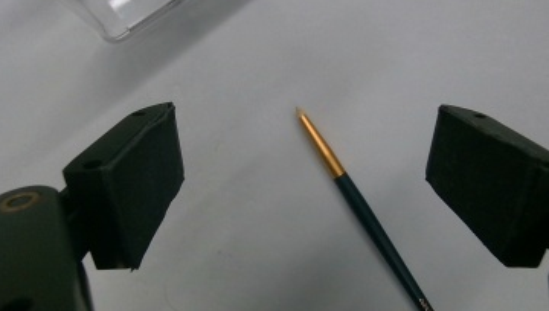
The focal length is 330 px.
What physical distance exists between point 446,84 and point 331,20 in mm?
70

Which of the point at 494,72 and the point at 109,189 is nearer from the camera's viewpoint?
the point at 109,189

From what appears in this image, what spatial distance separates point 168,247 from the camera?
6.48 inches

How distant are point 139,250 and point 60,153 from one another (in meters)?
0.118

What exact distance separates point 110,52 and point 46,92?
38 mm

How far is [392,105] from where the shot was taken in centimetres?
17.1

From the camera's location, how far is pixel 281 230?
16.5cm

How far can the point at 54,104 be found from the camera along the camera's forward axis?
17.1 cm

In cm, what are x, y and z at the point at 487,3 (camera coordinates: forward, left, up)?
(17.5, -11.6, 8.3)

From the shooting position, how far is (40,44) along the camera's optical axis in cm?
17.3

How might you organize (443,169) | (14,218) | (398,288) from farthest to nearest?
(398,288), (443,169), (14,218)

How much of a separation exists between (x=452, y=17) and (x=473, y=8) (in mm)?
13

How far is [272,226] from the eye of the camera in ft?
0.543

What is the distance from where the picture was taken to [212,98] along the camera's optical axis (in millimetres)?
171

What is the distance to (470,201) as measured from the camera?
0.285 ft

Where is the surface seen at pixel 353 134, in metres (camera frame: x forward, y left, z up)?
(0.169, -0.041, 0.011)

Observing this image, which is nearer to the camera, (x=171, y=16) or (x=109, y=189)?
(x=109, y=189)

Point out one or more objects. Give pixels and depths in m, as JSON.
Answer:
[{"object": "brush", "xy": [360, 206], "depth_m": 0.163}, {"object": "organizer", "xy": [127, 0], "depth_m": 0.174}]
